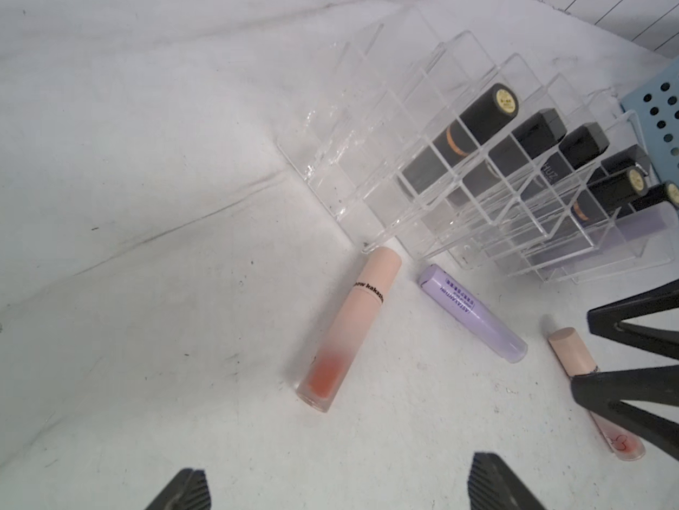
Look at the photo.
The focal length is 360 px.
Q: Is the gripper to the left of the frosted pink tube at 363,304 in the image? Yes or no?
A: Yes.
Q: Teleop check — nudging the hand 20cm forward, would it still be short of the frosted pink tube at 363,304? Yes or no?
A: No.
